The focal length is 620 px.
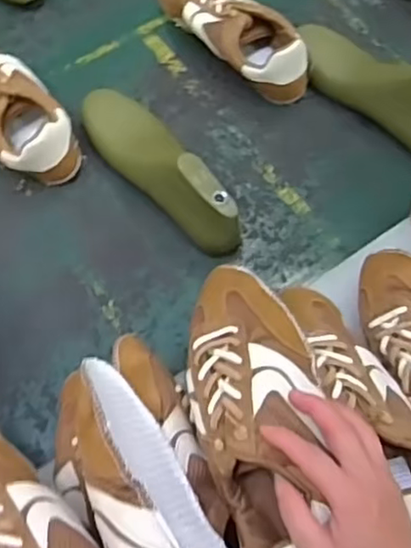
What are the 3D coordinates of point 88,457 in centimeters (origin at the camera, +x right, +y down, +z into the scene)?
(-8.3, 12.8, 43.2)

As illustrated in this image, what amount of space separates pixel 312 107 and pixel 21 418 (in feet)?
1.712

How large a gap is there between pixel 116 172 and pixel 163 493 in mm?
420

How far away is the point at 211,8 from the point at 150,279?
36.1cm

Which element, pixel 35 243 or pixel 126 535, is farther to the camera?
pixel 35 243

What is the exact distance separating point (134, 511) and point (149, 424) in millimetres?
96

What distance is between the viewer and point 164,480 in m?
0.453

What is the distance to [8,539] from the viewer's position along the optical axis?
420mm

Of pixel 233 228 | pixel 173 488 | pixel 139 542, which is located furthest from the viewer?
pixel 233 228

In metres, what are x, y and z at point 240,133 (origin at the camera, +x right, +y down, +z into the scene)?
(0.043, -0.177, 0.783)

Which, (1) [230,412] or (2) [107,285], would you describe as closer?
(1) [230,412]

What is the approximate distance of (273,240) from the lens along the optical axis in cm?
73.4

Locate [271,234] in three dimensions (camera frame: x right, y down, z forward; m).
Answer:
(0.076, -0.046, 0.736)

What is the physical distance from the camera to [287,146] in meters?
0.783

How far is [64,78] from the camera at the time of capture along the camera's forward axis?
78.5 centimetres

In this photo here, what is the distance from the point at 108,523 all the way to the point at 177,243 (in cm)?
36.8

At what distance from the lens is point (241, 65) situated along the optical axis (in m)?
0.766

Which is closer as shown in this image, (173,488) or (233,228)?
(173,488)

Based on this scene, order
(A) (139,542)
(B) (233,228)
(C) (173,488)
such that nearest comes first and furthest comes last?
(A) (139,542)
(C) (173,488)
(B) (233,228)

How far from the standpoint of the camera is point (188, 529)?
424mm

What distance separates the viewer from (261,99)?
0.806 meters

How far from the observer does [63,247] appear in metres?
0.708

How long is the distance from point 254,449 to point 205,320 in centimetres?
11.8
